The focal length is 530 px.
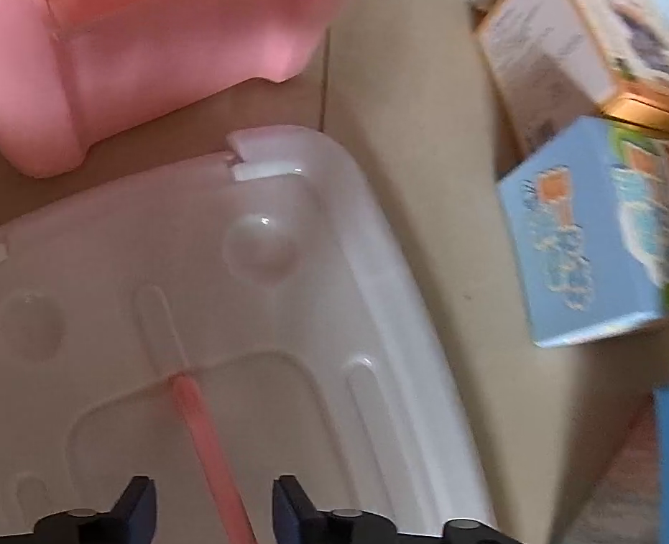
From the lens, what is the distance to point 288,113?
232mm

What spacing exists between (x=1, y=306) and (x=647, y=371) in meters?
0.31

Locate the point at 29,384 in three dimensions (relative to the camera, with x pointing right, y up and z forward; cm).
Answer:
(-10.9, -3.8, 16.7)

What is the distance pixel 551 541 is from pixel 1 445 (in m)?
0.24

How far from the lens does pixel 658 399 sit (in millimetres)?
161

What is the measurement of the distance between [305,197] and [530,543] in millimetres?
180

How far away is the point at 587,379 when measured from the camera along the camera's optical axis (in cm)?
23.8

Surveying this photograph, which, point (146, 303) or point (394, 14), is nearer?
point (146, 303)

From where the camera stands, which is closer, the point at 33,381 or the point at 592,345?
the point at 33,381

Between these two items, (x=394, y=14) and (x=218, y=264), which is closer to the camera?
(x=218, y=264)

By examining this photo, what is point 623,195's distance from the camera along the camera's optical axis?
0.18 m

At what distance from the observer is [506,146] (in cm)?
25.9

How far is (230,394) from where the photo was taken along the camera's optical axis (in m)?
0.18

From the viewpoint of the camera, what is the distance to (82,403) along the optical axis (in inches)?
6.70

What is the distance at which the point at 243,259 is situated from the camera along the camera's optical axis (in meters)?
0.20

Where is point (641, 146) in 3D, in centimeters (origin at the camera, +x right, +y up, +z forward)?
(12.9, 5.6, 19.3)

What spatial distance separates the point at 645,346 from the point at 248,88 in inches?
9.30

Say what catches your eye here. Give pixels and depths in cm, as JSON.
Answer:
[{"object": "pink strip", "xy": [220, 465], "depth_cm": 17.5}]
